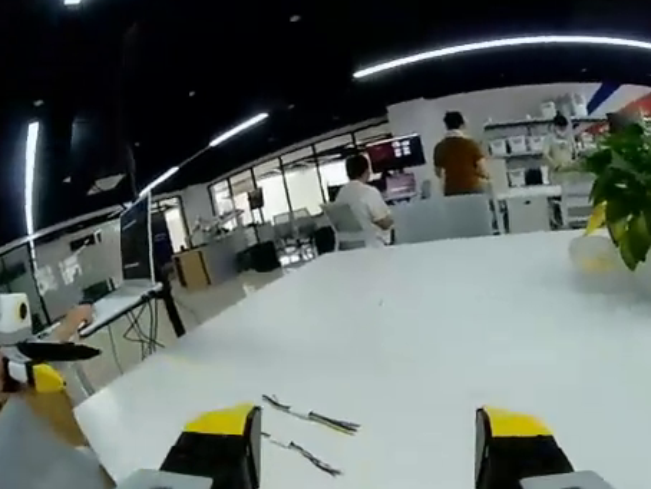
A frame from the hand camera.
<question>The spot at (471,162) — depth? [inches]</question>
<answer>85.4 inches</answer>
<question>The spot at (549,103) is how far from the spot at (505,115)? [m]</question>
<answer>0.889 meters</answer>
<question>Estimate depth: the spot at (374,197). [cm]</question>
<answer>237.2 centimeters</answer>
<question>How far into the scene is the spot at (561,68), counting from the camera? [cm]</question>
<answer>339.3 centimeters</answer>
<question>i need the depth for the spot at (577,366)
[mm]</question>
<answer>262 millimeters</answer>
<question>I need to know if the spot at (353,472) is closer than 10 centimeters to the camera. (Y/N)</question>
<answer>N</answer>
